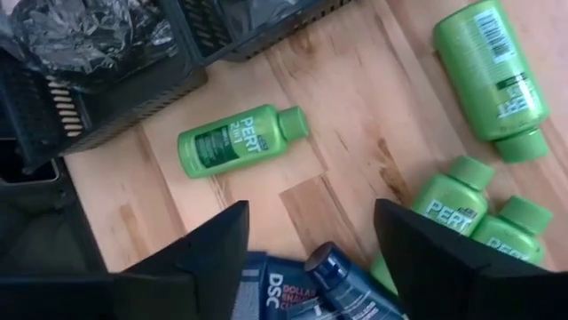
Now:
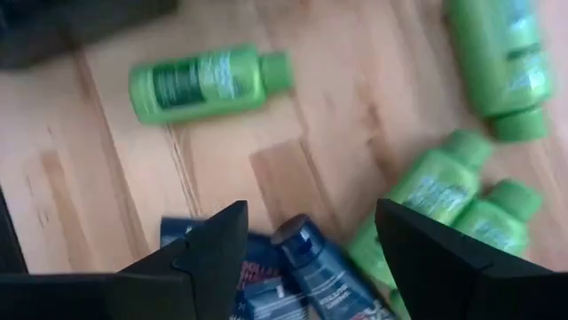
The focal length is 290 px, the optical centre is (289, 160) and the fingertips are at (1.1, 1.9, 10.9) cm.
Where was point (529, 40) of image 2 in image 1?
[516, 70]
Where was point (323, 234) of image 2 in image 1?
[349, 258]
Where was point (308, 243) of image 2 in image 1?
[335, 267]
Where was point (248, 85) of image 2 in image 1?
[271, 138]
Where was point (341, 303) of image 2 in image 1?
[371, 318]
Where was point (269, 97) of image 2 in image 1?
[290, 143]
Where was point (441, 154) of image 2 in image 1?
[447, 179]
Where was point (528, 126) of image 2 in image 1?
[529, 146]
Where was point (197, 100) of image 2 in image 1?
[231, 157]
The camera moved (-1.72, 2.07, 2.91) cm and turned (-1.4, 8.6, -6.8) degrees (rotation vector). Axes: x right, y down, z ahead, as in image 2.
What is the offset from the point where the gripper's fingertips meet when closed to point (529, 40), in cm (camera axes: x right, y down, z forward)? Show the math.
In image 1: (516, 70)
Lens distortion: small
With the camera's turn undone = (516, 70) rotated by (1.4, -8.6, 6.8) degrees = (462, 94)
Shift in x = 462 - 529 = -67 px
Pixels from centre = 462 - 289 = 173 px
Depth = (focal length × move right - pixels from centre × move ahead) / shift = (290 × (-1.72) - 173 × 2.91) / (-67) = (-498.8 - 503.43) / (-67) = -1002.23 / (-67) = 15.0 cm
Right of the camera ≈ 12.5 cm
Down from the camera ≈ -6.3 cm
Offset = (right, down, depth) - fingertips = (12.5, -6.3, 15.0) - (1.1, 1.9, 10.9) = (11.4, -8.2, 4.1) cm
Between the fingers? no
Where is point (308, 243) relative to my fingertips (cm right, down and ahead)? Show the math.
In image 1: (335, 267)
Lens distortion: small
With the camera's turn undone = (335, 267) rotated by (1.4, -8.6, 6.8) degrees = (279, 260)
Shift in x = 279 - 308 = -29 px
Pixels from centre = 279 - 289 = -10 px
Depth = (focal length × move right - pixels from centre × move ahead) / shift = (290 × (-1.72) - (-10) × 2.91) / (-29) = (-498.8 - (-29.1)) / (-29) = -469.7 / (-29) = 16.2 cm
Right of the camera = (x - centre x) × depth / focal length = (308 - 289) × 16.2 / 290 = 1.1 cm
Down from the camera = (y - centre y) × depth / focal length = (243 - 160) × 16.2 / 290 = 4.6 cm
Offset = (right, down, depth) - fingertips = (1.1, 4.6, 16.2) - (1.1, 1.9, 10.9) = (0.0, 2.7, 5.3) cm
Between the fingers? no
